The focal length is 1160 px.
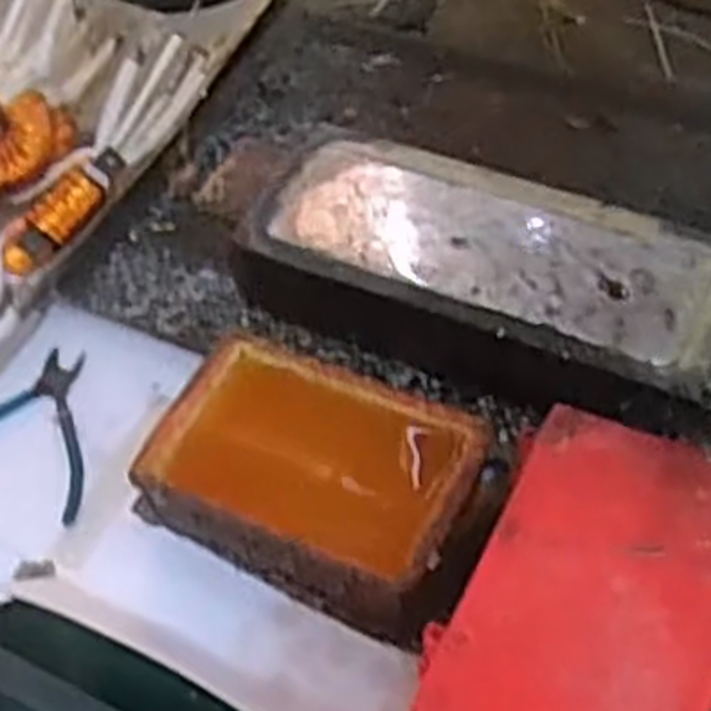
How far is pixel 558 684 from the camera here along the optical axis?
22.62 inches

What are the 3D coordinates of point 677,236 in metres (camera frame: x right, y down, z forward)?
(0.225, -0.083, 0.805)

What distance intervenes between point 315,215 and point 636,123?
327 mm

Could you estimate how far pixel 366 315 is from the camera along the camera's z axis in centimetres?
85.8

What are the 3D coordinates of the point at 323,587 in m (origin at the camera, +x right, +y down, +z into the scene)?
(-0.020, 0.143, 0.715)

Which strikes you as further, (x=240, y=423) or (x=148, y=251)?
(x=148, y=251)

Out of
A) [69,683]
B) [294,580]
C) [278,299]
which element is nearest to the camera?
[294,580]

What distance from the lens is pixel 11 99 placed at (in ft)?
3.107

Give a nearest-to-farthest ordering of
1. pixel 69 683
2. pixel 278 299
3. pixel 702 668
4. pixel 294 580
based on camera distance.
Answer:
pixel 702 668 → pixel 294 580 → pixel 278 299 → pixel 69 683

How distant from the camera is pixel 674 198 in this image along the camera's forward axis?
938 millimetres

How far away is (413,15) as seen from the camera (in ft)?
3.719

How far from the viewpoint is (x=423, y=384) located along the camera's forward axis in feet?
2.730

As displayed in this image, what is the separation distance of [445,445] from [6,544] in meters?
0.302

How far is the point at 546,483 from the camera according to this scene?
63.7 cm

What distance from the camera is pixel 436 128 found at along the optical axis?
101.7cm

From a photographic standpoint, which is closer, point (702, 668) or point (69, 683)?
point (702, 668)

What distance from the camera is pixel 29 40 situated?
0.963 metres

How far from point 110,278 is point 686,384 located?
451mm

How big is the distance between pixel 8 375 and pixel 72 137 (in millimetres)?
272

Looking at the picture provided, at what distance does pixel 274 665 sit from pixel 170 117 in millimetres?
491

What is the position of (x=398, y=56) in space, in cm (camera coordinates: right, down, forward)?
(4.0, -27.9, 108.0)

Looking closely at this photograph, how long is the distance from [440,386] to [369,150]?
0.631 ft

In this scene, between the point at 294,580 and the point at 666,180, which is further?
the point at 666,180
